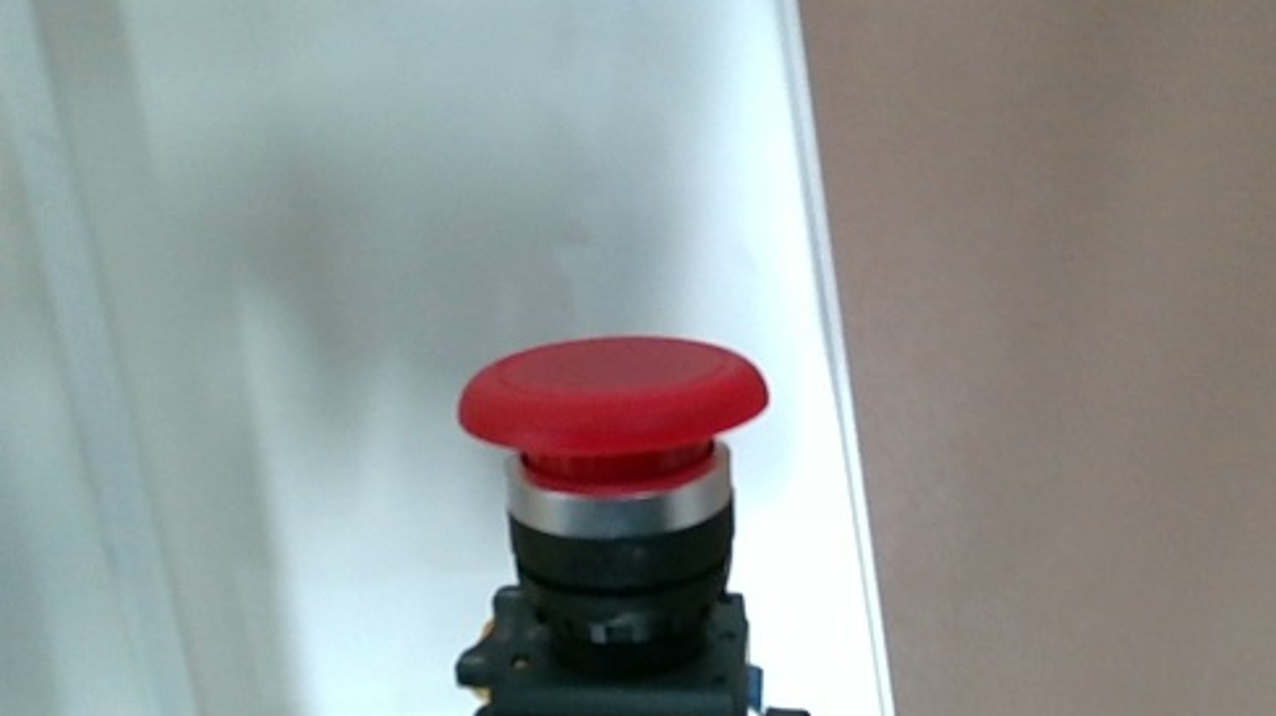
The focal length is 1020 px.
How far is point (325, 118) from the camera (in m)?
0.228
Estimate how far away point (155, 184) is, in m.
0.226
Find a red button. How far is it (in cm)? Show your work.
Pixel: (605, 411)
Edge pixels: (458, 415), (756, 415)
Apparent span = 756 - 458 = 298 px
Actual span ≈ 3.7 cm
Depth = focal length × actual span / apparent span = 1020 × 3.7 / 298 = 12.7 cm
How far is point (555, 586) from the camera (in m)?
0.123
